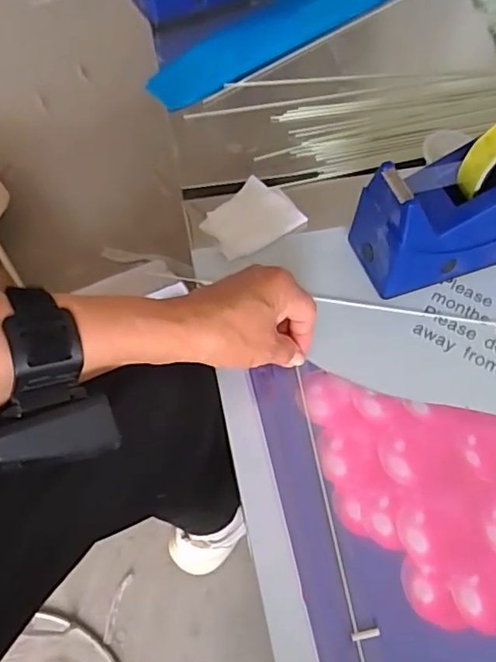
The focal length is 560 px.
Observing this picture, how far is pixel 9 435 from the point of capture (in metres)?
0.302

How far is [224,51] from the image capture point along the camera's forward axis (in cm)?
60.0

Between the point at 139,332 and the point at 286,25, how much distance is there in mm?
454

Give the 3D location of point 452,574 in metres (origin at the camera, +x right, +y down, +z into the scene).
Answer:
(0.132, 0.157, 0.350)

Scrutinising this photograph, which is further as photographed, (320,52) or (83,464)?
(320,52)

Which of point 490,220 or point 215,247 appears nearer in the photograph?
point 490,220

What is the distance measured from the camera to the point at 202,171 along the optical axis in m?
0.525

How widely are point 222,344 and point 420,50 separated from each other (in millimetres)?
440

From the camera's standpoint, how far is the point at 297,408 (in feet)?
1.351

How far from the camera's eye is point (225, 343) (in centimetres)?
35.4

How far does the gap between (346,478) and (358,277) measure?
0.178m

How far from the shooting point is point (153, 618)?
0.754m

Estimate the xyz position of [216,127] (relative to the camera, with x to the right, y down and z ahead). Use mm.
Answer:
(-29, -197, 558)

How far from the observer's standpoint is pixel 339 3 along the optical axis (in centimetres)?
63.7

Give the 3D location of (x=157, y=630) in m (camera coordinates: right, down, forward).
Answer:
(-0.118, 0.397, 0.746)

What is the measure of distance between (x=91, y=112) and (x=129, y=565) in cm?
91.2

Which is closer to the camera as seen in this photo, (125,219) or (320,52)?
(320,52)

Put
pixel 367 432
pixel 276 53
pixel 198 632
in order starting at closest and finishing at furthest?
pixel 367 432, pixel 276 53, pixel 198 632

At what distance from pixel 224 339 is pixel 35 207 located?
35.32 inches

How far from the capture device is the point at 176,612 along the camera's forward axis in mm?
758

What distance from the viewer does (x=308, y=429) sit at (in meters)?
0.403

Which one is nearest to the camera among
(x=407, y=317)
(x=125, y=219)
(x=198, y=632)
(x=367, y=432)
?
(x=367, y=432)

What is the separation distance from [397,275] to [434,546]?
196mm
